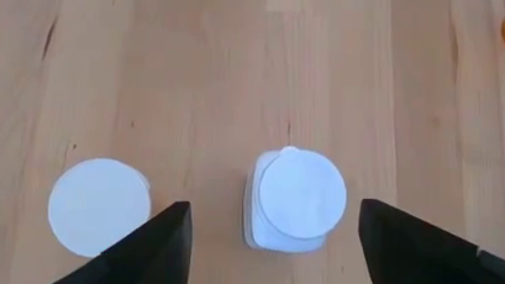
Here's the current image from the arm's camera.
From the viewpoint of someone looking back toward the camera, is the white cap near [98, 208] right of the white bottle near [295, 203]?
yes
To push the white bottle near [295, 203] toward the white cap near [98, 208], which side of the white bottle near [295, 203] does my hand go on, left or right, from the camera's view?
right
